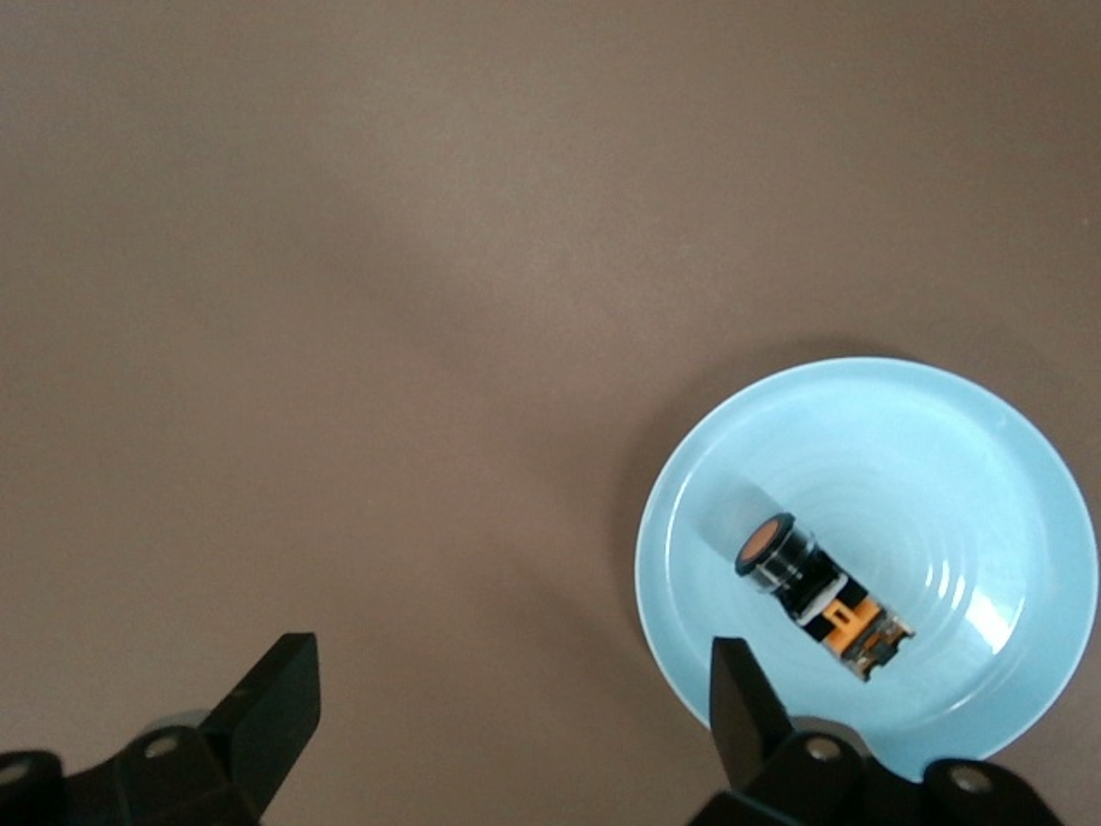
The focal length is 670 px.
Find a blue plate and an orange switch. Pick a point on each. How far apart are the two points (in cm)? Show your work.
Blue plate: at (965, 467), depth ≈ 28.5 cm
Orange switch: at (824, 599), depth ≈ 26.4 cm
Gap across the image ≈ 8.7 cm
Depth gap = 28.5 − 26.4 = 2.1 cm
Total distance = √(gap across the image² + depth gap²) = √(8.7² + 2.1²) = 8.9 cm
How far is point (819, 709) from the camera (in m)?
0.30
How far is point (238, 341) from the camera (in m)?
0.34
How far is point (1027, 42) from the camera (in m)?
0.28
